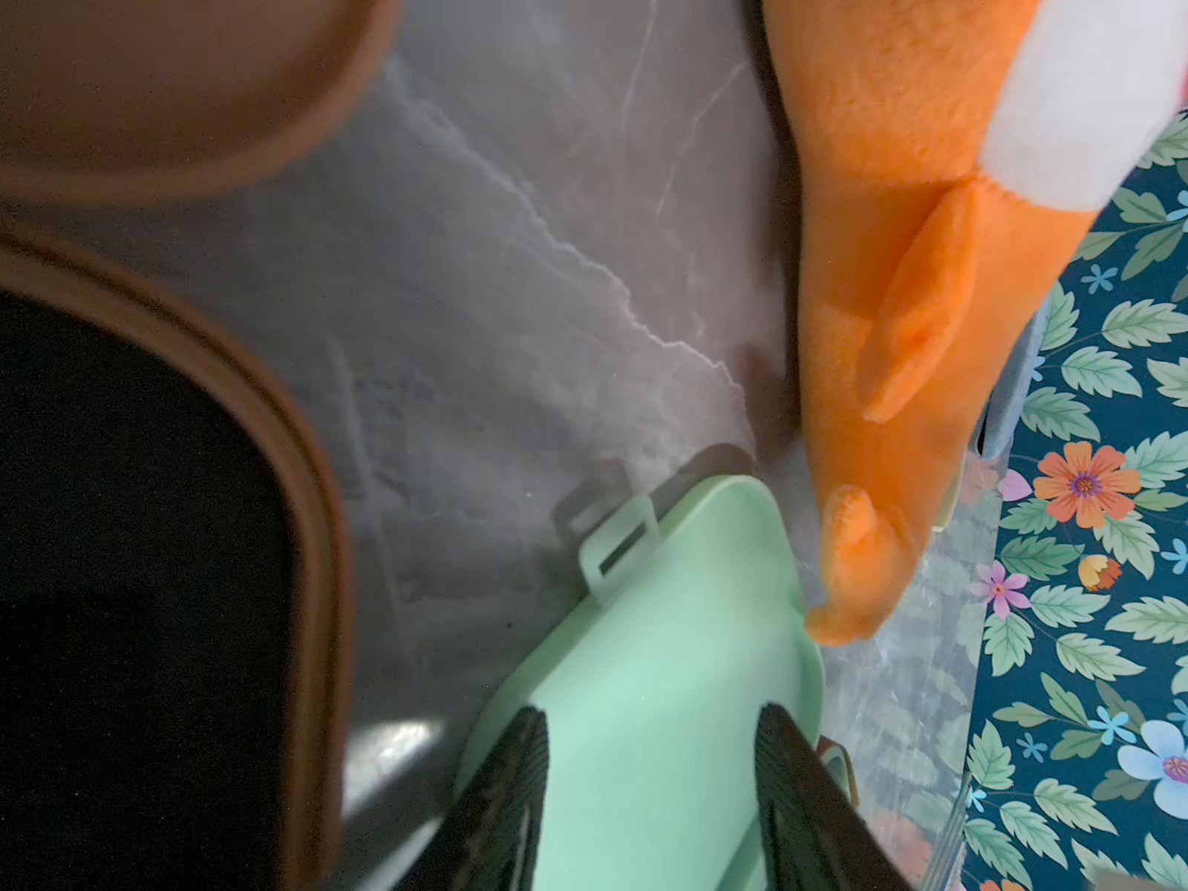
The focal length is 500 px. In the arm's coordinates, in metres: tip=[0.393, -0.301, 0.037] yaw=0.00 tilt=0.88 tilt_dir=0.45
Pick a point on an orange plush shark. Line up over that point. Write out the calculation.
Orange plush shark: pixel (898, 309)
Where the gripper would land: (601, 692)
Error right in the picture ≈ 0.053 m
Error up in the picture ≈ 0.077 m
Picture right, in the arm's axes = (cos(yaw), sin(yaw)) = (cos(0.00), sin(0.00)) = (1.000, 0.000)
Picture up, in the arm's axes = (-sin(yaw), cos(yaw)) = (0.000, 1.000)
Move = error right × picture right + error up × picture up = 0.053 × (1.000, 0.000) + 0.077 × (0.000, 1.000) = (0.053, 0.077) m
Goal = tip + move = (0.393, -0.301) + (0.053, 0.077) = (0.446, -0.224) m
Distance to move = √(0.053² + 0.077²) = 0.093 m
Lined up before the move (within 0.02 m)? 0.093 ≥ 0.02, so no
